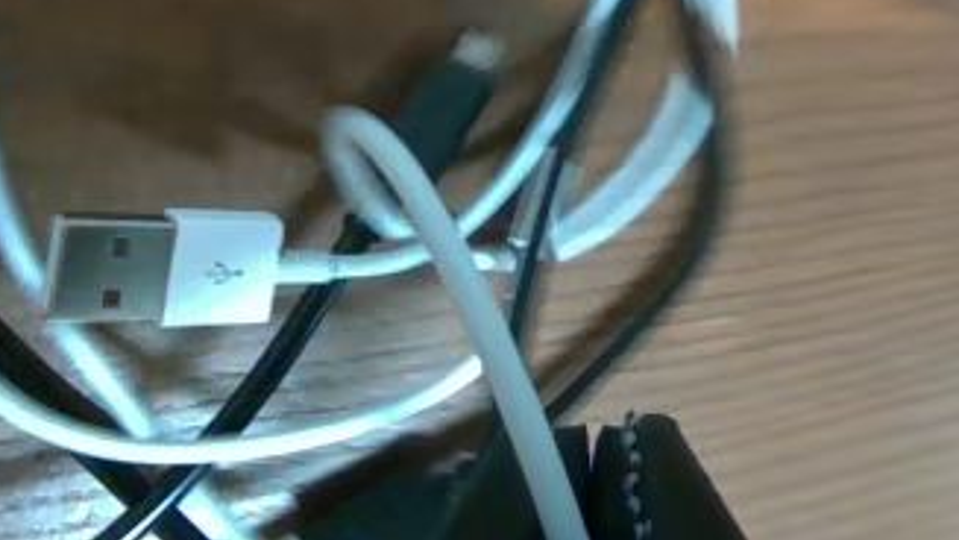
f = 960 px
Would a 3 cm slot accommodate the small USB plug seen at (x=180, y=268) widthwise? Yep.
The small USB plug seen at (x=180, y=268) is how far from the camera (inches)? About 5.3 in.
